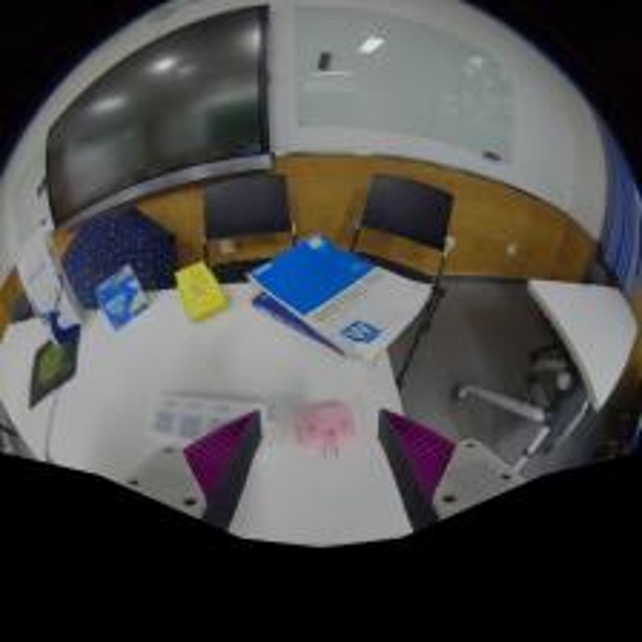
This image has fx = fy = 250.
please estimate depth for the yellow box near <202, 290>
Give it in centimetres. Leave out the unit.
=> 45.4
If you stretched a string from the blue folder near <316, 282> straight to the blue box near <124, 296>, how long would it be in centimetres? Leave out the unit.
=> 42.2
please estimate depth for point <130, 365>
Give it in centimetres. Leave out the unit.
=> 36.3
What's the depth to the blue box near <124, 296> in centimetres? Leave out the unit.
=> 41.3
If I'm looking through this camera, how far away is the blue folder near <316, 282> in centimetres? Leave out the unit.
=> 48.8
